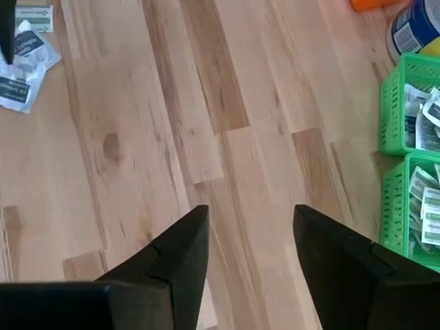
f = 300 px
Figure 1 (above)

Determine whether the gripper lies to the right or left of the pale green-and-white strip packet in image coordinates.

right

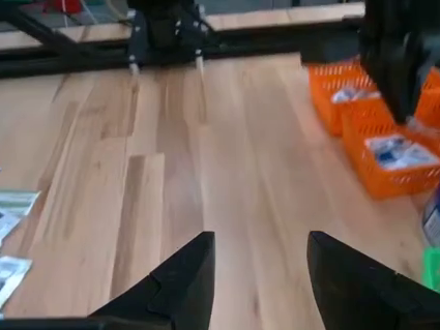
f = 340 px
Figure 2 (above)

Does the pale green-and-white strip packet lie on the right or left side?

left

